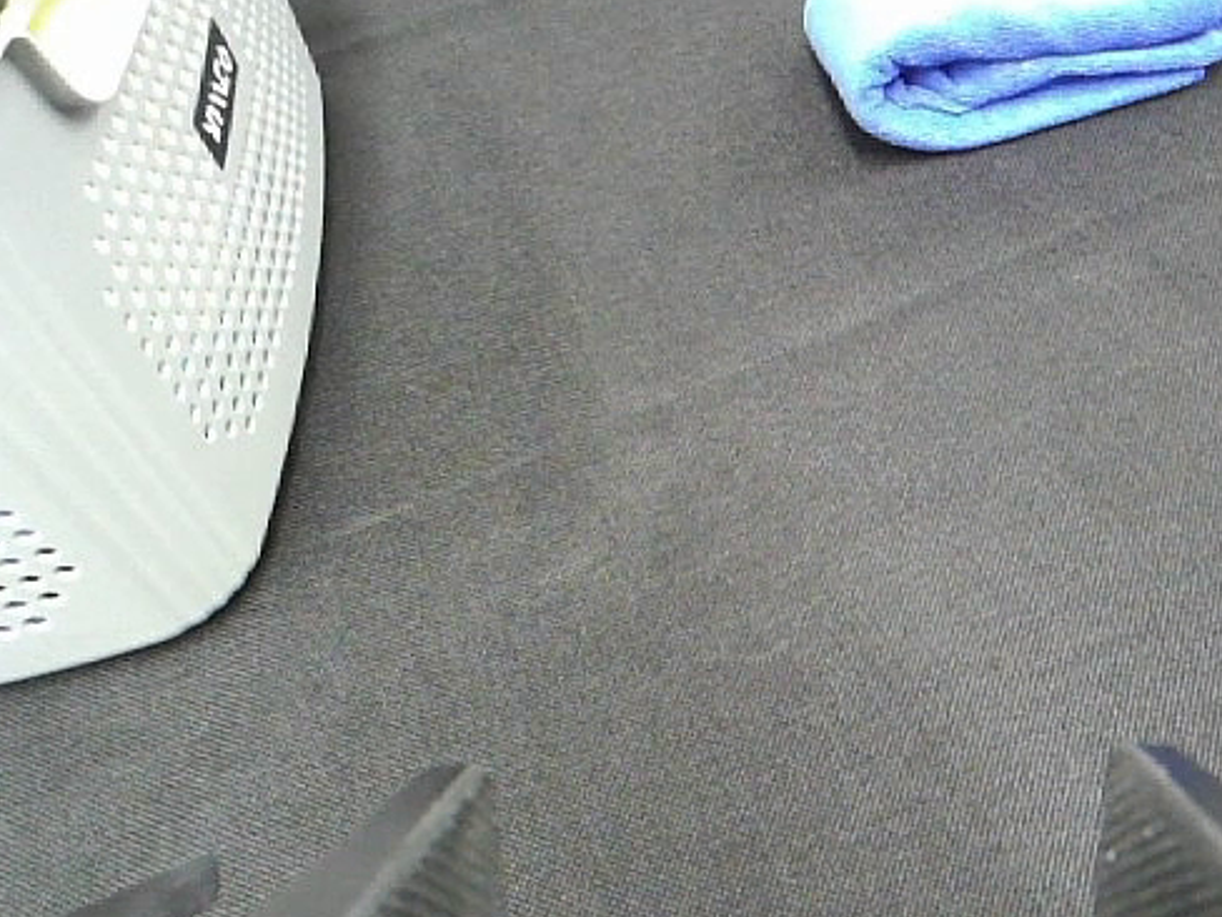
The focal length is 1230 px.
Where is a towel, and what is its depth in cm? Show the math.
Position in the image: (945, 58)
Edge pixels: (822, 60), (1215, 60)
Span in pixels = 1215 - 822 = 393 px
Actual span: about 16.4 cm
Distance from the camera = focal length * actual span / span in pixels = 1230 * 16.4 / 393 = 51.3 cm
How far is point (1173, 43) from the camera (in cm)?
50.9
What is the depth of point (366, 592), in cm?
42.1
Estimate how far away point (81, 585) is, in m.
0.367
